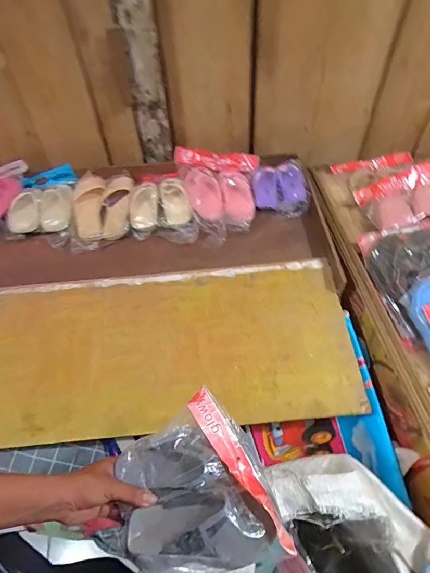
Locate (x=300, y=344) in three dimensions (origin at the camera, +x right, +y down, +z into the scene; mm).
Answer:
(197, 134, 847)

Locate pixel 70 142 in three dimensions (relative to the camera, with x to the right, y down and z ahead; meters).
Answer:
(-0.436, -0.436, 1.107)

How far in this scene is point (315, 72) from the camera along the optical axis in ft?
3.51

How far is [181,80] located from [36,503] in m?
1.06

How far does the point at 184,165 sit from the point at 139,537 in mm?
956

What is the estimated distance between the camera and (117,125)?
3.614 ft

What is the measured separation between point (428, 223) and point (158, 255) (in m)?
0.72

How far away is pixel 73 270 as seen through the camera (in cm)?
98.6

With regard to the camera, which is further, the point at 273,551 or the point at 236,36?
the point at 236,36

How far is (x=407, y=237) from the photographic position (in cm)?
92.8

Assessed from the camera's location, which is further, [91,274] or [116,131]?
[116,131]

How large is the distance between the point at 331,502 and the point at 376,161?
0.98 m

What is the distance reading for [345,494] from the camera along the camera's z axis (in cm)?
63.9

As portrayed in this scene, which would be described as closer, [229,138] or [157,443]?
[157,443]

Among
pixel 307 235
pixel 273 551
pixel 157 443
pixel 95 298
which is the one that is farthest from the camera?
pixel 307 235

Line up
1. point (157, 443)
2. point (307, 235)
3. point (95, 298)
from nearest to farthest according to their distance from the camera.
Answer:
point (157, 443), point (95, 298), point (307, 235)

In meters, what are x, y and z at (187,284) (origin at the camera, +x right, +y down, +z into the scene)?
(-0.070, -0.006, 0.924)

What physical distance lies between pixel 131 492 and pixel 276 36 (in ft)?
3.63

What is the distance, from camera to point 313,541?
2.532 feet

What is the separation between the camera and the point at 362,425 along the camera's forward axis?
0.82 meters

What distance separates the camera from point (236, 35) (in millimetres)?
1049

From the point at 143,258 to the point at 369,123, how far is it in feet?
2.82

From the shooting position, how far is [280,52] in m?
1.02
